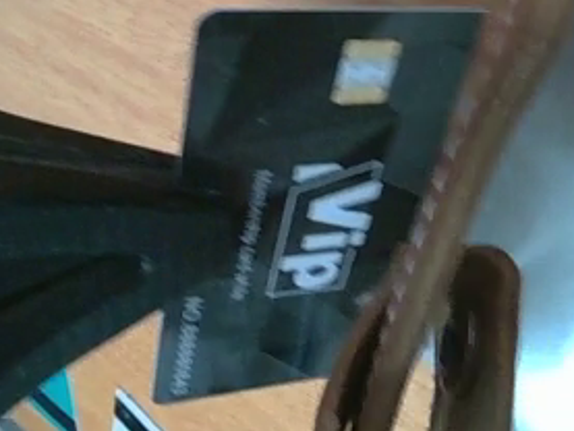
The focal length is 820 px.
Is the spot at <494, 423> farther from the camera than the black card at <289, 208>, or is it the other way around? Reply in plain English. The black card at <289, 208>.
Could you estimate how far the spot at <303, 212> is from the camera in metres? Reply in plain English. 0.136 m, roughly.
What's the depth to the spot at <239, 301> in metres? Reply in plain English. Somewhere near 0.146 m.
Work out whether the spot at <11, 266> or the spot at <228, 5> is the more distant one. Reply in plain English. The spot at <228, 5> is more distant.
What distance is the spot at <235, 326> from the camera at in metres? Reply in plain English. 0.150 m from the camera.
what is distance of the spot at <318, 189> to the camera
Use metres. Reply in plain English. The depth is 0.134 m.
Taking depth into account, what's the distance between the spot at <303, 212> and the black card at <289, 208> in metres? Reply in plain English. About 0.003 m.
